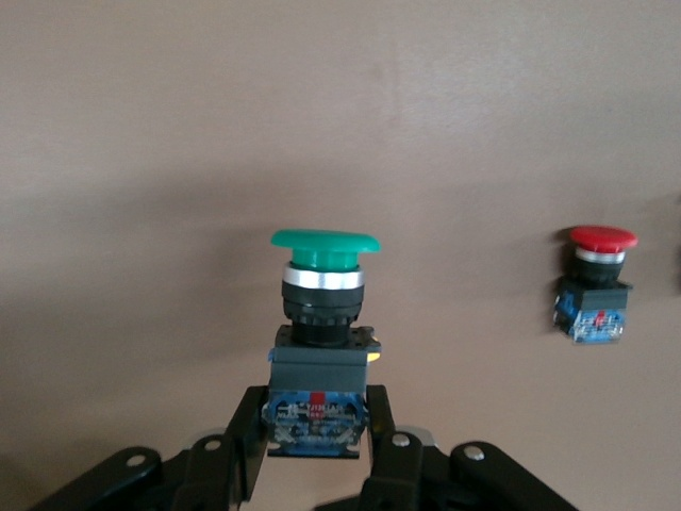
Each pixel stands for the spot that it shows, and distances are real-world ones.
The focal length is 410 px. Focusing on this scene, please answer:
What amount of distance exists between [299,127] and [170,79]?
81 mm

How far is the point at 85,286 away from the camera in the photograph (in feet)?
0.90

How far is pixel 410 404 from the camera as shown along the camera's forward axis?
31.6cm

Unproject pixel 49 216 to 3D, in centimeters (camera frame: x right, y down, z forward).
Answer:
(-18.9, -2.6, 26.2)

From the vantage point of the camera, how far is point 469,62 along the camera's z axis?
25.4 cm

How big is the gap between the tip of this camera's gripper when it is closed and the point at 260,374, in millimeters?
148

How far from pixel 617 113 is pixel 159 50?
0.29 meters

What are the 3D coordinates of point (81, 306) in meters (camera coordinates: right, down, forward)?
(-0.179, 0.033, 0.279)

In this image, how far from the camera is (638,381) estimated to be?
12.80 inches

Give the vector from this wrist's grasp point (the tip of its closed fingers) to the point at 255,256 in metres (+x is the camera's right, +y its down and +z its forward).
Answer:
(-0.048, -0.060, 0.114)

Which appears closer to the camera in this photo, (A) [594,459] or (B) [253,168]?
(B) [253,168]

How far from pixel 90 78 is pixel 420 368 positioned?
290 millimetres

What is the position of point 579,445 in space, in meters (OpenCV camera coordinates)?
(0.196, 0.156, 0.338)

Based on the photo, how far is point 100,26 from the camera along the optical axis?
23.6cm

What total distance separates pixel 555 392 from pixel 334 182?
239mm

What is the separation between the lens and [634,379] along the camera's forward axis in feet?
1.06

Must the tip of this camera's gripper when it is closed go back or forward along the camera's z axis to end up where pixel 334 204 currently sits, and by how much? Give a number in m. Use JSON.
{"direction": "forward", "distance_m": 0.108}

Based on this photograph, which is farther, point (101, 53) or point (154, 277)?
point (154, 277)

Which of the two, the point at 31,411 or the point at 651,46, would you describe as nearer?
the point at 651,46

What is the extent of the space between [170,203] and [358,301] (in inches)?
7.08

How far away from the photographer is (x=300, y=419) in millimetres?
134

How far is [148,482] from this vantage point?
0.10 m

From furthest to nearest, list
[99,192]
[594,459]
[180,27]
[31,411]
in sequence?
[594,459] > [31,411] > [99,192] > [180,27]

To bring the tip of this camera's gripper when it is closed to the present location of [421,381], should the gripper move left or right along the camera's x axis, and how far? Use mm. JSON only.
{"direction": "right", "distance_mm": 70}

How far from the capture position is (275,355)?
0.13 m

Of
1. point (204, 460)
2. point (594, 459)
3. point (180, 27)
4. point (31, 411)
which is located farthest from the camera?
point (594, 459)

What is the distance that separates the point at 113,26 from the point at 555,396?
1.306 feet
